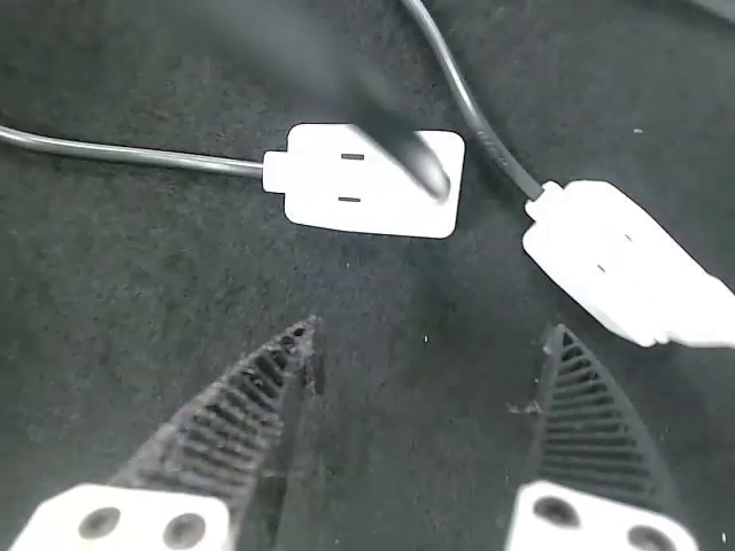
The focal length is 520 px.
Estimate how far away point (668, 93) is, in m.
0.162
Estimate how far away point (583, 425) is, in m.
0.095
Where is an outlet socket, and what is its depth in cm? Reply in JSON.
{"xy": [368, 183], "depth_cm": 15.2}
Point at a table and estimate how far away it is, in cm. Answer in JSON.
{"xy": [116, 288], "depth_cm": 16.6}
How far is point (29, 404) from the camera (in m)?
0.171
